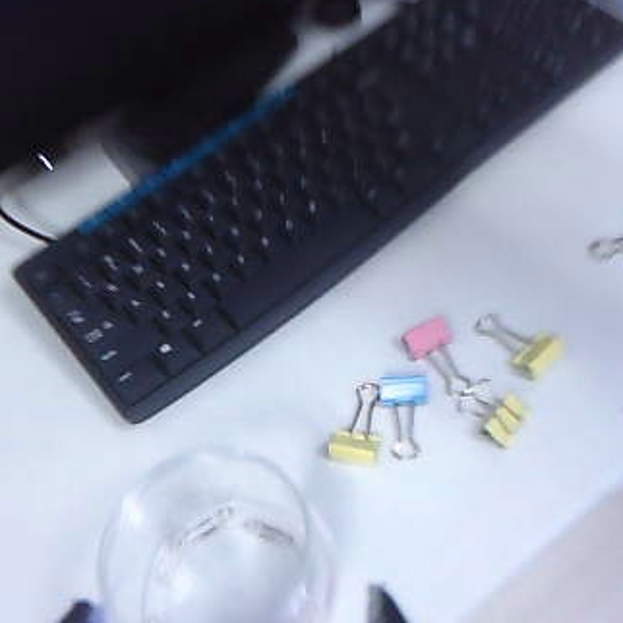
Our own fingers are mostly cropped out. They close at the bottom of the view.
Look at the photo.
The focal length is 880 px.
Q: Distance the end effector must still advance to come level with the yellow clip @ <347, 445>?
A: Approx. 11.9 in
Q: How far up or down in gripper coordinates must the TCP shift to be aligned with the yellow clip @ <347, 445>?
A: 9.2 in down
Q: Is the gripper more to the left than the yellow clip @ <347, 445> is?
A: Yes
